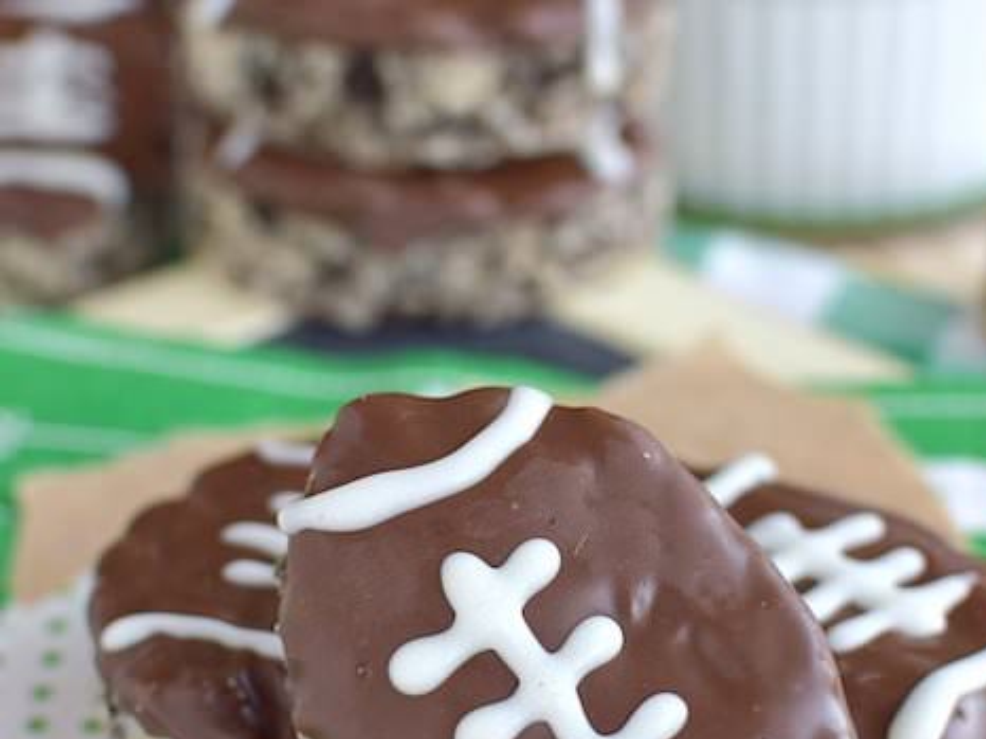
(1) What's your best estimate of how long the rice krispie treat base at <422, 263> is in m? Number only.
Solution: 0.081
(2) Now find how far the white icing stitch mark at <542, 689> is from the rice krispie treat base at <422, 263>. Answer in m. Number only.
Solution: 0.249
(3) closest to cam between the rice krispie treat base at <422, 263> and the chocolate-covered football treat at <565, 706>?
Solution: chocolate-covered football treat
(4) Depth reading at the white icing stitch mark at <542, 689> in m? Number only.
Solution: 0.333
